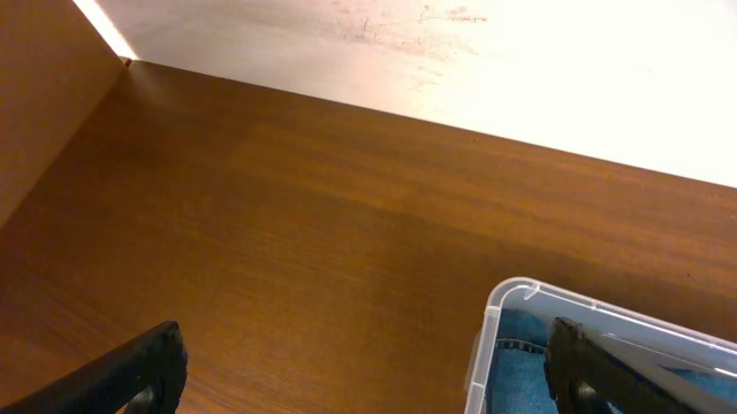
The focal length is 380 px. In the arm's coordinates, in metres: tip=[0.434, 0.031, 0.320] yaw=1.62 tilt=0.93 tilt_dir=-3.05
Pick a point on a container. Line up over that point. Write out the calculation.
Container: at (679, 349)
Where the gripper would land: (382, 384)
Gap right in the image ~ 0.230 m
Gap up in the image ~ 0.023 m
Image right, in the arm's axes = (cos(yaw), sin(yaw)) = (cos(1.62), sin(1.62)) = (-0.049, 0.999)
Image up, in the arm's axes = (-sin(yaw), cos(yaw)) = (-0.999, -0.049)
Move = gap right * image right + gap up * image up = 0.230 * (-0.049, 0.999) + 0.023 * (-0.999, -0.049) = (-0.034, 0.229) m
Goal = tip + move = (0.434, 0.031) + (-0.034, 0.229) = (0.400, 0.260) m
Distance to move = sqrt((-0.034)**2 + 0.229**2) = 0.232 m
Already lined up (within 0.02 m)? 0.232 >= 0.02, so no
